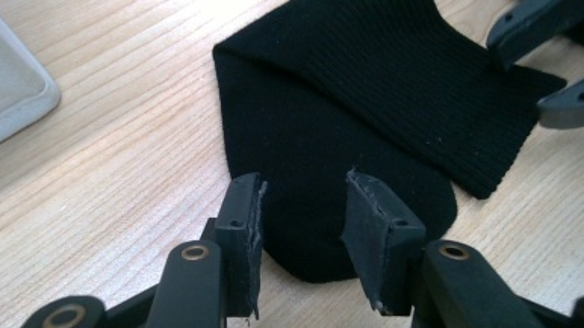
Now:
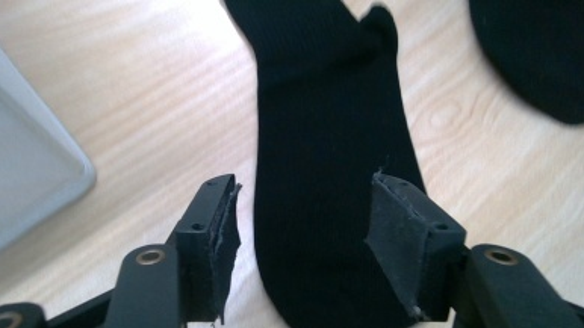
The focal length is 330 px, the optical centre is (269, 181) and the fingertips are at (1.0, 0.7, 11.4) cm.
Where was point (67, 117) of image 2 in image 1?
[27, 33]
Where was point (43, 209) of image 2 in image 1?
out of view
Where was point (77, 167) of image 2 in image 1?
[37, 82]
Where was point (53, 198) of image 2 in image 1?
[9, 116]
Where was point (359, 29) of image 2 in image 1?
out of view
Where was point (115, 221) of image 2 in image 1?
[82, 145]
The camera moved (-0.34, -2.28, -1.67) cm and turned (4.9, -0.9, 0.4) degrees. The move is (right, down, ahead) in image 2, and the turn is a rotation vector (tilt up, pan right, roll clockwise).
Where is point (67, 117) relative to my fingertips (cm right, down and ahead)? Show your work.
In image 1: (27, 33)
Lens distortion: small
Corrected for the turn = (27, 33) rotated by (-4.9, 0.9, -0.4) degrees = (42, 69)
Disparity in y = 69 - 117 = -48 px
Pixels from centre = 69 - 181 = -112 px
Depth = (focal length * move down - pixels from centre * move ahead) / disparity = (330 * (-2.28) - (-112) * (-1.67)) / (-48) = (-752.4 - 187.04) / (-48) = -939.44 / (-48) = 19.6 cm
Right of the camera: about -12.2 cm
Down from the camera: about -3.9 cm
Offset = (right, down, depth) - fingertips = (-12.2, -3.9, 19.6) - (1.0, 0.7, 11.4) = (-13.2, -4.6, 8.2) cm
If I closed now, would that point be between the fingertips? no
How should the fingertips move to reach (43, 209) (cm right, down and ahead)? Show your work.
In image 1: out of view, so can't triangulate
Estimated depth: about 15.4 cm
Right of the camera: about -10.7 cm
Down from the camera: about 1.3 cm
Offset = (right, down, depth) - fingertips = (-10.7, 1.3, 15.4) - (1.0, 0.7, 11.4) = (-11.7, 0.6, 4.0) cm
If I closed now, would that point be between the fingertips? no
